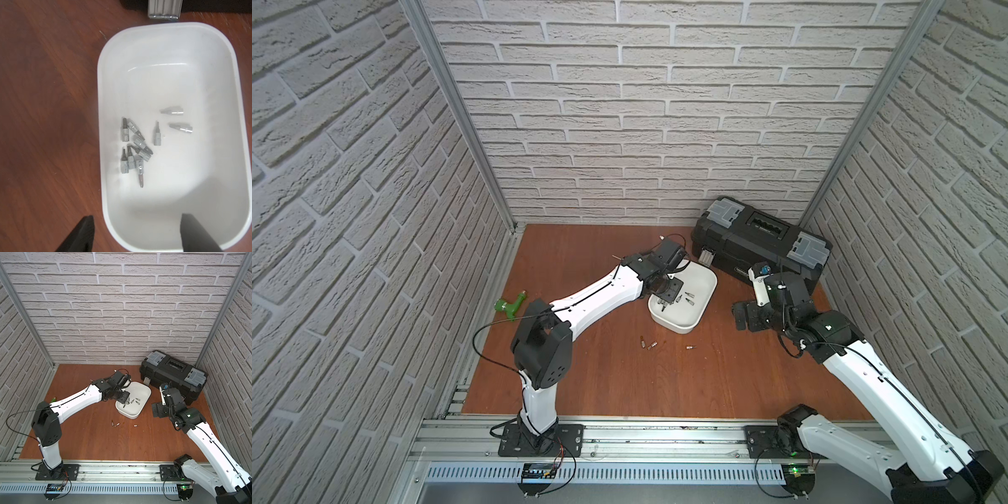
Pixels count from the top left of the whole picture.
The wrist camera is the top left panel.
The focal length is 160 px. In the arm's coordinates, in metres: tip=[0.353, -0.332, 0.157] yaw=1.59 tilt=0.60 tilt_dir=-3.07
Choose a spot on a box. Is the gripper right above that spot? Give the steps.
Box: pixel (241, 133)
Going straight down, the gripper lands at: (142, 179)
Error right in the image ≈ 0.126 m
Error up in the image ≈ 0.060 m
Image right, in the arm's axes = (cos(yaw), sin(yaw)) = (cos(1.59), sin(1.59)) = (-0.019, 1.000)
Image up, in the arm's axes = (-sin(yaw), cos(yaw)) = (-1.000, -0.019)
Move = error right × image right + error up × image up = 0.126 × (-0.019, 1.000) + 0.060 × (-1.000, -0.019) = (-0.062, 0.125) m
New position = tip + move = (0.353, -0.332) + (-0.062, 0.125) = (0.291, -0.207) m
Distance to move = √((-0.062)² + 0.125²) = 0.140 m
Lined up (within 0.02 m)? 0.140 ≥ 0.02, so no
